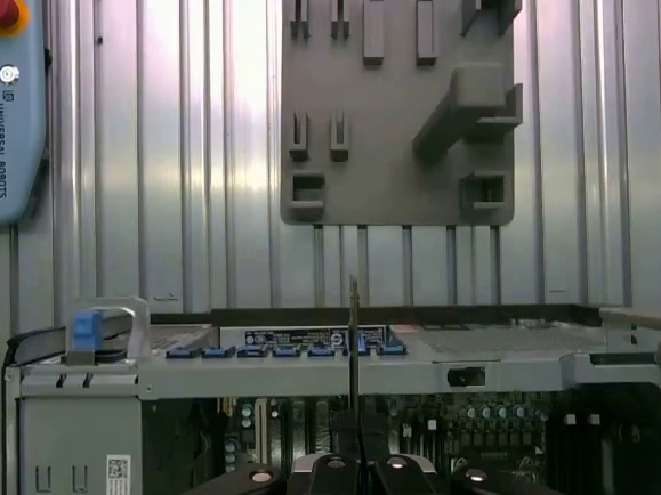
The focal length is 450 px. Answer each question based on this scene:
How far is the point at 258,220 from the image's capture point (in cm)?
40.8

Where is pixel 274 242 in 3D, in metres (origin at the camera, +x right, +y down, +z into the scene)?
(-0.050, -0.004, 0.407)

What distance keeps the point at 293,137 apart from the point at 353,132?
0.06 meters

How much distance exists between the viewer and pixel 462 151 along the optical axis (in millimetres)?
405

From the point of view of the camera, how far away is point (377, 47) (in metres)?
0.40

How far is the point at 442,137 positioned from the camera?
350mm

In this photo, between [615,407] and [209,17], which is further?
[209,17]

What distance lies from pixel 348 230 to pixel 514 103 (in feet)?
0.57

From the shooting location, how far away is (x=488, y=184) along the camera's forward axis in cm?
38.8

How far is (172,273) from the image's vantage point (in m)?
0.41

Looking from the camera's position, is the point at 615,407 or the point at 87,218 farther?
the point at 87,218

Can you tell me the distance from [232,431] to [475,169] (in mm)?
311

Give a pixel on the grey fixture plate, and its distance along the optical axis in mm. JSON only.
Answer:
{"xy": [398, 106], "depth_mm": 405}

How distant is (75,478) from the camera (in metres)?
0.23

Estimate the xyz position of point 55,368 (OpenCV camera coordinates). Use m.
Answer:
(-0.147, 0.065, 0.237)

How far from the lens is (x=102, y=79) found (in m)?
0.41

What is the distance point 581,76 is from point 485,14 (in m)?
0.10

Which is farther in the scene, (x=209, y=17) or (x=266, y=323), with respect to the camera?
(x=209, y=17)
